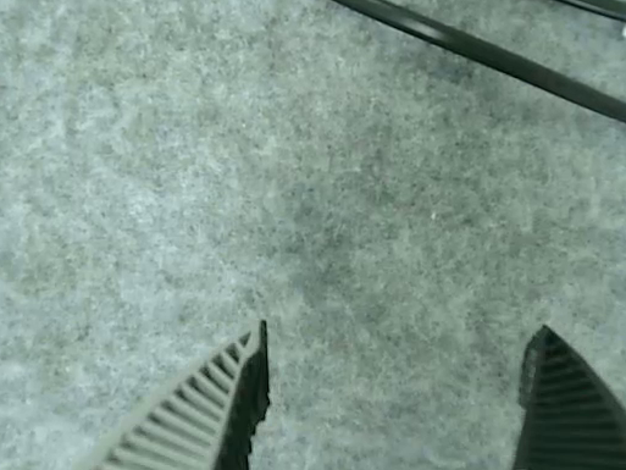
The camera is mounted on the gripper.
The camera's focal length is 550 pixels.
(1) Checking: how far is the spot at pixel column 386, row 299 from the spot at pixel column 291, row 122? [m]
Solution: 0.057 m
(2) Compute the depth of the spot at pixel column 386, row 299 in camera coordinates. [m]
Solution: 0.158 m
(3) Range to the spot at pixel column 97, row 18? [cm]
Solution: 14.7 cm
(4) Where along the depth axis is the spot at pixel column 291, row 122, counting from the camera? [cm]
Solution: 15.2 cm
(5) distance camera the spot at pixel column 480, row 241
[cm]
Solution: 15.9 cm
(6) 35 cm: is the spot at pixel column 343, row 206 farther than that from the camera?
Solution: no
